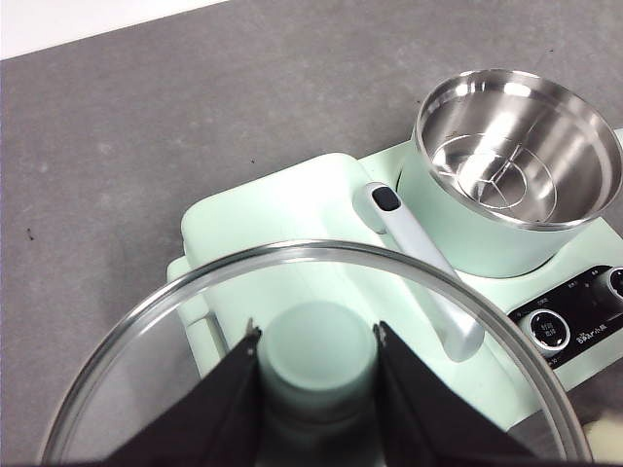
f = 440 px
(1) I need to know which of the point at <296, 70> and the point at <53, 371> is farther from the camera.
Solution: point at <296, 70>
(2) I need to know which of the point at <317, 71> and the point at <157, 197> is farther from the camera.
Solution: point at <317, 71>
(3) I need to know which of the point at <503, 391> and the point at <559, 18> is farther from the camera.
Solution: point at <559, 18>
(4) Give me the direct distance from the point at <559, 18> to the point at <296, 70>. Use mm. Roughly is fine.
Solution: 407
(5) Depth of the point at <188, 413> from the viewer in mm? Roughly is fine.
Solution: 80
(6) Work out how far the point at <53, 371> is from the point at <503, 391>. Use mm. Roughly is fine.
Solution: 353
